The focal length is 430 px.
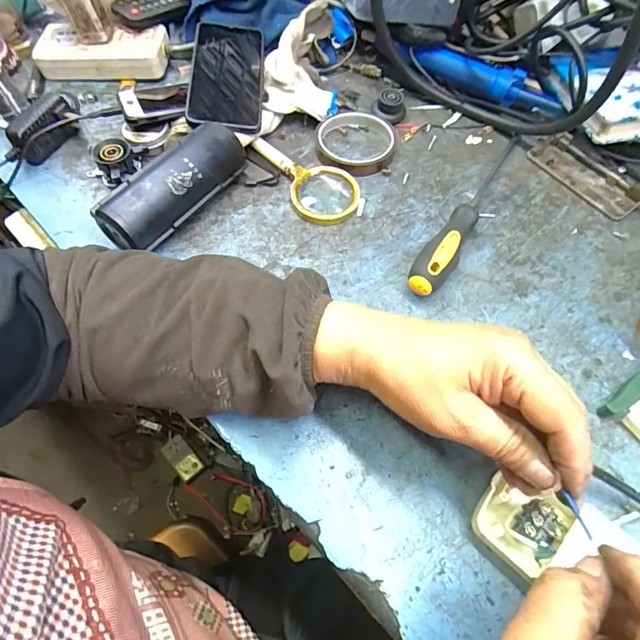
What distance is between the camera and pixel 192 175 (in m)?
0.400

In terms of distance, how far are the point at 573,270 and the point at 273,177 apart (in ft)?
1.023

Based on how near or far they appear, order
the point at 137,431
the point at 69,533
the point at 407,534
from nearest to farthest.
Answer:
the point at 69,533 → the point at 407,534 → the point at 137,431

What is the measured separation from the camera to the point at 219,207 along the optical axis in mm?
442

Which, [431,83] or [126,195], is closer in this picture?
[126,195]

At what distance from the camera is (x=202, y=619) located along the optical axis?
323 millimetres

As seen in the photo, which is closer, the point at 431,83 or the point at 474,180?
the point at 474,180

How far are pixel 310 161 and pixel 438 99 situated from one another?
184mm

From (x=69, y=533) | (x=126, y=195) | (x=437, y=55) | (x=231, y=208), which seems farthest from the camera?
(x=437, y=55)

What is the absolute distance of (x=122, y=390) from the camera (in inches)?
11.82

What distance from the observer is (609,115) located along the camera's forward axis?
0.419m

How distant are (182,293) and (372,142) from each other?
322mm

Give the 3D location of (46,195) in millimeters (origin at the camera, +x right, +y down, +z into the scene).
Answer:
(-285, -129, 448)

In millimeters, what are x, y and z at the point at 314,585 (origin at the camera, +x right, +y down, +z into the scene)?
(-5, 258, 419)

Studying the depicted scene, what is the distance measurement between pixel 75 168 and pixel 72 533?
1.260ft

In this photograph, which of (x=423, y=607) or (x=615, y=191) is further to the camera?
(x=615, y=191)

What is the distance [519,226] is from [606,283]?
0.095 metres

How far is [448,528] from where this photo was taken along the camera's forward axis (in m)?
0.296

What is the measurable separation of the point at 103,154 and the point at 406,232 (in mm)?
321

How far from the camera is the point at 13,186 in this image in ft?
1.476

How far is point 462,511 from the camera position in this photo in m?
0.302

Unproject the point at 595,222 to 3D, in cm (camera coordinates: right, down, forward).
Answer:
(28.0, -9.9, 43.8)

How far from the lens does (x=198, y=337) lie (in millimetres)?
276
